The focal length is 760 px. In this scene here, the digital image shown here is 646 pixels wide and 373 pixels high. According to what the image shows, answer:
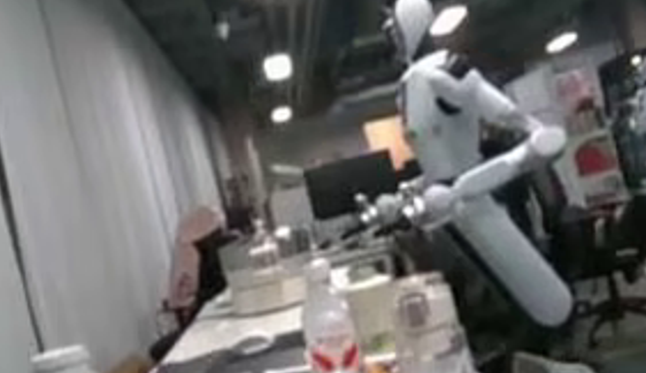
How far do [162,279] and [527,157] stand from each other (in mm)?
4030

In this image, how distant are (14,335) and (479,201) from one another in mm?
1746

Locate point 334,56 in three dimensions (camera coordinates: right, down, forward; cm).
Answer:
(11.2, -125.8, 737.8)

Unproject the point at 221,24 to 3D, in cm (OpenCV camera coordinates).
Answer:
(-99.5, -159.1, 746.9)

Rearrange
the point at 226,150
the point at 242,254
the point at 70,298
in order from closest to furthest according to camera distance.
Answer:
the point at 242,254 < the point at 70,298 < the point at 226,150

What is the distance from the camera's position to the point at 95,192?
14.322 ft

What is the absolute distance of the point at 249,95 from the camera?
24.728 feet

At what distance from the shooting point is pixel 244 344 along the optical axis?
5.436ft

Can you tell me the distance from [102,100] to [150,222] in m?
1.010

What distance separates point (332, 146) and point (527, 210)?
358.4 centimetres

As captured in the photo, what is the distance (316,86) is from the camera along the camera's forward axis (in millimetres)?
7422

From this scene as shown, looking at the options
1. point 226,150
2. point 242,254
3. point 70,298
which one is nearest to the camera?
point 242,254

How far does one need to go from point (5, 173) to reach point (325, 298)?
257.1 cm

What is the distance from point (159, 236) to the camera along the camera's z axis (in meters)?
5.890

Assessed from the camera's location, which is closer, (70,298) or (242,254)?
(242,254)

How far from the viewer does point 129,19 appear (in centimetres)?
708.5

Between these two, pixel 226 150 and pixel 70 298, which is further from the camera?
pixel 226 150

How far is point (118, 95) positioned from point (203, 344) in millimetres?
4040

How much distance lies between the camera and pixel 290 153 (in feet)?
24.528

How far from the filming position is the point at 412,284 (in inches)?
27.95

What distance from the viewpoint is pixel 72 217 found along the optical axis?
3.805 meters

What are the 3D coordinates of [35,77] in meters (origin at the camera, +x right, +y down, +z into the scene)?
(-1.450, -0.550, 3.819)
